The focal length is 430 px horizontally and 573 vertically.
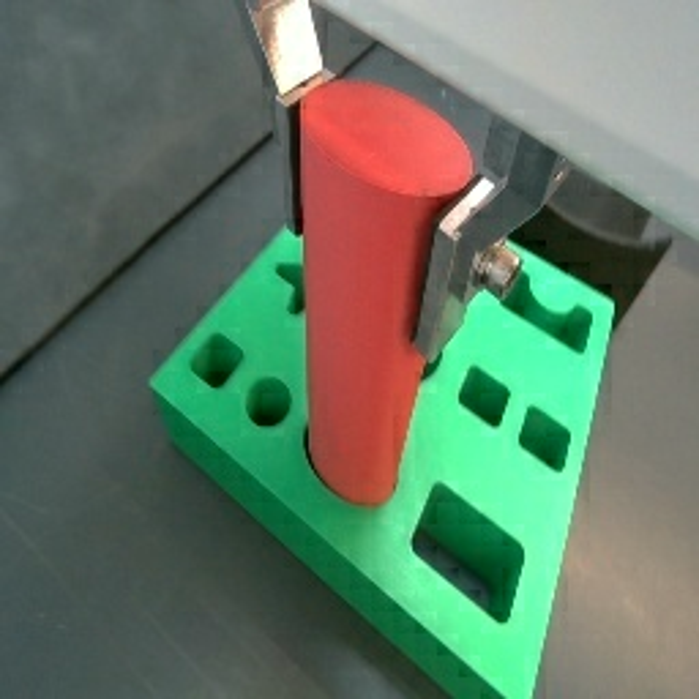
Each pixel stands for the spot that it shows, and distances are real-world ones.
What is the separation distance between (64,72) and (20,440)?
0.209 metres

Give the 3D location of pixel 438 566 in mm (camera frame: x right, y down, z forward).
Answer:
(59, 97, 258)

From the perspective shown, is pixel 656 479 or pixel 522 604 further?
pixel 656 479

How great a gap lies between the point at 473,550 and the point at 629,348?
0.220 metres

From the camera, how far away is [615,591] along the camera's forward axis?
260 millimetres

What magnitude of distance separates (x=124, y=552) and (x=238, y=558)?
67 mm

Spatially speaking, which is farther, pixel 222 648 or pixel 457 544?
pixel 457 544

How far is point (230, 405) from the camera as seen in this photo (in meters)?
0.247

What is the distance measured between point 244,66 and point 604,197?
0.378m

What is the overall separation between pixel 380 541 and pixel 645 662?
168mm

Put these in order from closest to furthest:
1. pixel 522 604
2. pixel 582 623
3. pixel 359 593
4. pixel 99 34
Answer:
pixel 522 604 → pixel 359 593 → pixel 582 623 → pixel 99 34

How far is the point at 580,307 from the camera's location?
310 mm

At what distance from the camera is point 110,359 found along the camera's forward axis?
1.032 ft

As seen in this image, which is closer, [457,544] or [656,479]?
[457,544]

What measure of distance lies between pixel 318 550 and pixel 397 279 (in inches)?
5.44

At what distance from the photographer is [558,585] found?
259 millimetres

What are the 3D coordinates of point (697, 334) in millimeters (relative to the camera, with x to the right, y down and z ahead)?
(312, -12, 371)

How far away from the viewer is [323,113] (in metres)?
0.130

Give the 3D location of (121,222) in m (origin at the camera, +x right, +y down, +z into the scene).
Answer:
(-0.184, -0.082, 0.356)

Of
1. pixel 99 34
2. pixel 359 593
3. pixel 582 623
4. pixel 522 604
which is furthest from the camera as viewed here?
pixel 99 34

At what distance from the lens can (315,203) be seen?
0.132 meters

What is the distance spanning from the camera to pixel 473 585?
9.99 inches

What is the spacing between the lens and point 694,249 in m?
0.426
